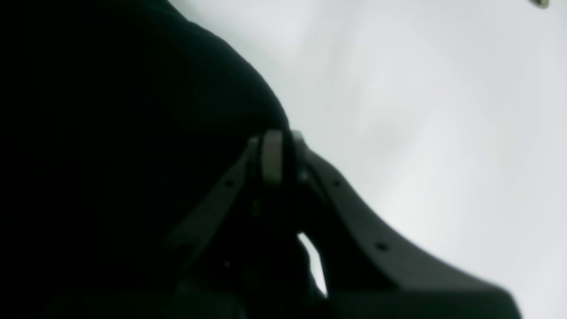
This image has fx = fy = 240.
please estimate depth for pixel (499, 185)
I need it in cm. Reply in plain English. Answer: Roughly 25.7 cm.
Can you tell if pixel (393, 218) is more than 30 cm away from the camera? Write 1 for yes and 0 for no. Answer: 0
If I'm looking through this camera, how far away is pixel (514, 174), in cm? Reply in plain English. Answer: Approximately 25.9 cm.
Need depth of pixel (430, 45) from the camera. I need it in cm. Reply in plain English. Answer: Its depth is about 26.7 cm.
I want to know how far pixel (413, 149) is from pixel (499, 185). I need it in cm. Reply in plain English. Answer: Around 10.3 cm, point to point.
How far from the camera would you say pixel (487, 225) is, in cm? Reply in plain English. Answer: Roughly 25.4 cm from the viewpoint.
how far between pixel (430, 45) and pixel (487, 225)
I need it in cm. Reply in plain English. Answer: 20.3 cm
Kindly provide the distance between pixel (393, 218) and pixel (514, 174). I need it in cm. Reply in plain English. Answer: About 14.3 cm, straight-line.
